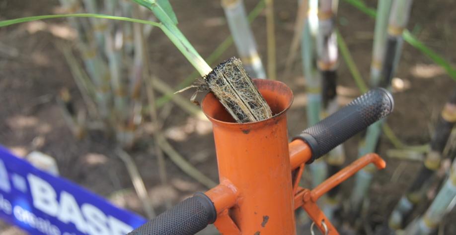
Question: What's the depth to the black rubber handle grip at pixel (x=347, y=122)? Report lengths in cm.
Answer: 82.9 centimeters

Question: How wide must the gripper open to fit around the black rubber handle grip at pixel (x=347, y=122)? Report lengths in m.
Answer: 0.032 meters

